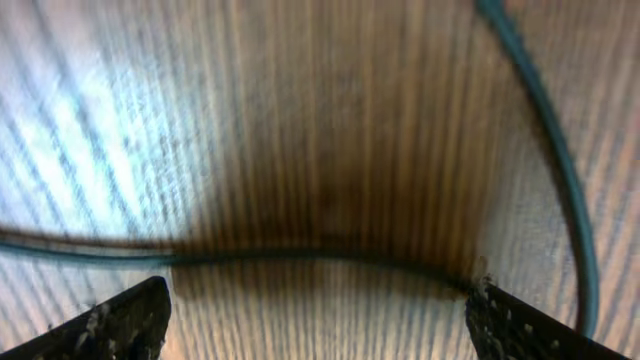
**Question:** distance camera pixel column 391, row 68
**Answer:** 7.9 cm

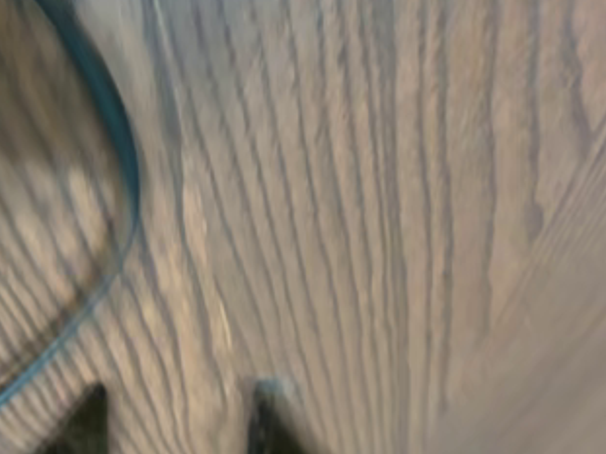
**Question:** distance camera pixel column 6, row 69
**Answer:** 8.9 cm

